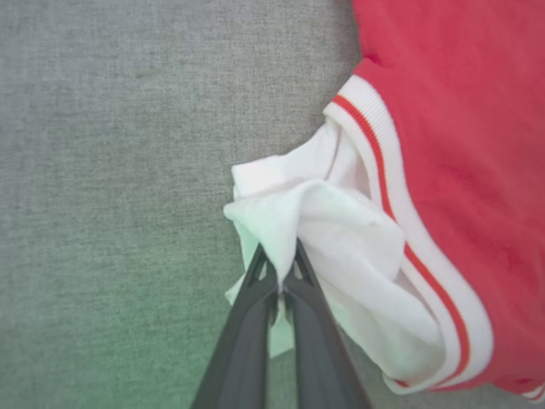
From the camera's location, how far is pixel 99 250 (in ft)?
0.33

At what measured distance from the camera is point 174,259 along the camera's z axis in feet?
0.34

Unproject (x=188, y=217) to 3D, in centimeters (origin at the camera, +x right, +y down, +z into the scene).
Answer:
(-3.1, 0.5, 10.4)

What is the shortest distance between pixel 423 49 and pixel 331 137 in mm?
59

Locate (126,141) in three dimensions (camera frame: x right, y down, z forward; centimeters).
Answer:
(-5.3, -2.3, 10.3)

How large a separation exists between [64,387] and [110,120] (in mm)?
95

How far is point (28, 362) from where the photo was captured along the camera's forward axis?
9.5 centimetres

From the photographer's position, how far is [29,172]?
0.10 meters

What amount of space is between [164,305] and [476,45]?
173mm

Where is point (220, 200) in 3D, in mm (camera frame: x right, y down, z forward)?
(-19, -2, 106)

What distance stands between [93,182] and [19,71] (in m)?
0.05

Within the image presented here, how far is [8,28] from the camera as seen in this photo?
103mm

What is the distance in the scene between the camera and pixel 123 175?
102 millimetres

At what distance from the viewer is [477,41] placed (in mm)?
120

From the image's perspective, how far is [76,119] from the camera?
0.334ft

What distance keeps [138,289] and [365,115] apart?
0.10m

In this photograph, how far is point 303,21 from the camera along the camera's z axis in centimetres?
11.6

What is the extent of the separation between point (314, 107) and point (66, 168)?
9.5 centimetres
